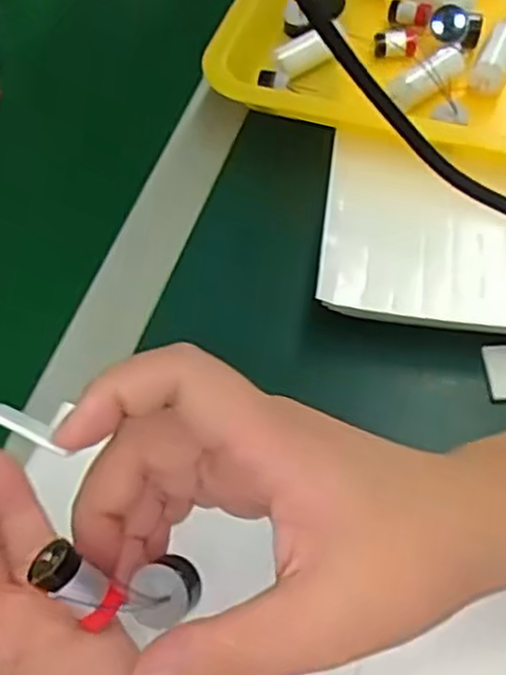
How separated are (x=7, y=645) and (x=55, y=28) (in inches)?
22.40

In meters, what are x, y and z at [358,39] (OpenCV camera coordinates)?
(0.069, -0.196, 0.490)

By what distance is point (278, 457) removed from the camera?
22.3 centimetres

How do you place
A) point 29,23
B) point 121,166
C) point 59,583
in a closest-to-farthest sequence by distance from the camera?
1. point 59,583
2. point 29,23
3. point 121,166

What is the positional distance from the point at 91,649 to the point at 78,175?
1.759 feet

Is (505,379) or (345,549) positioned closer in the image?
(345,549)

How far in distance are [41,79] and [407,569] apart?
556 millimetres

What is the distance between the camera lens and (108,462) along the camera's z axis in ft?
0.80

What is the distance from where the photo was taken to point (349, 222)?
1.365 ft

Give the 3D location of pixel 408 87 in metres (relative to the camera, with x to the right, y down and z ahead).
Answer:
(0.093, -0.150, 0.445)

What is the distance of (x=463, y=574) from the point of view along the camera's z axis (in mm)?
244

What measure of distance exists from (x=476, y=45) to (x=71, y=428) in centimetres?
38.7

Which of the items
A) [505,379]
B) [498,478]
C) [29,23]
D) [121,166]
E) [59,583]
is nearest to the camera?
[59,583]

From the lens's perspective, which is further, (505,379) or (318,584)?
(505,379)

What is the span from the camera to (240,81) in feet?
1.45

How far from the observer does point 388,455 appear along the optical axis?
24.2 centimetres

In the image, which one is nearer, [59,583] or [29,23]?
[59,583]

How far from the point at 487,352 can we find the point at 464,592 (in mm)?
175

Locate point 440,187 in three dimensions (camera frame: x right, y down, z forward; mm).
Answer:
(106, -84, 420)

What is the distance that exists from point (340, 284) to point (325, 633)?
0.20 metres

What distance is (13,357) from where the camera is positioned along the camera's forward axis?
2.110ft

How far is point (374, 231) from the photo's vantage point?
41.3cm

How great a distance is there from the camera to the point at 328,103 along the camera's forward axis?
1.410 ft
